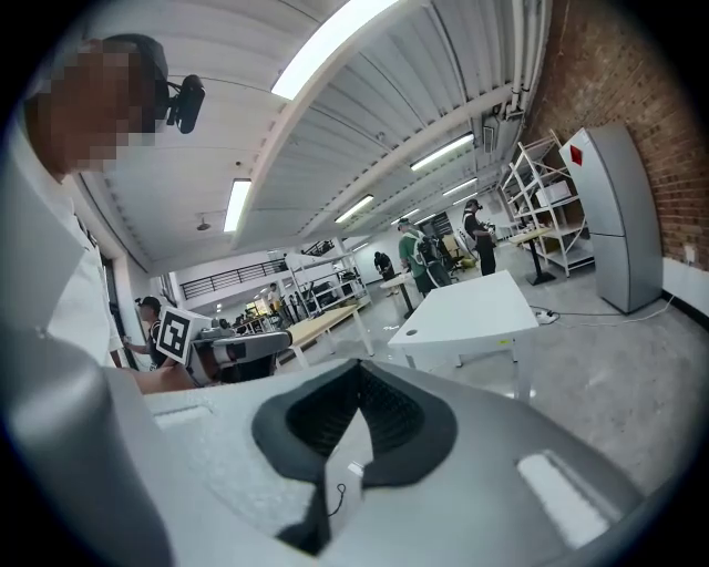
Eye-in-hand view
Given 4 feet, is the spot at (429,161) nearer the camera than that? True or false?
False.

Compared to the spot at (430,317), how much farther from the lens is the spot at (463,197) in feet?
About 12.0 feet.

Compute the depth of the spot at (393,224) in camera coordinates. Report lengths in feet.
16.2 feet from the camera.

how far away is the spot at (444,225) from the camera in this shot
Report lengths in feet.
It's roughly 17.1 feet from the lens.

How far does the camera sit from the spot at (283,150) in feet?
5.3 feet, roughly.

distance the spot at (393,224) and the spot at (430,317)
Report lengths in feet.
Best guess: 15.1 feet.

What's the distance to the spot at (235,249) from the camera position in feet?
Around 10.5 feet.

